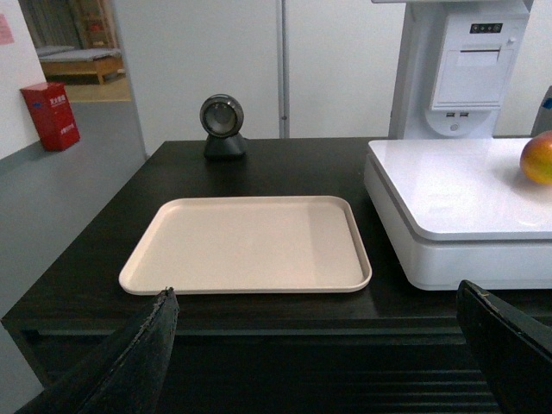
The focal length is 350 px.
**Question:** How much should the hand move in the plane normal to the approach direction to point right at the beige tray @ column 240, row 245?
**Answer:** The gripper should go 6.8 cm left and 21.1 cm down.

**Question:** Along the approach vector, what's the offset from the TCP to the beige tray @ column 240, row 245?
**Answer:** 31.8 cm more.

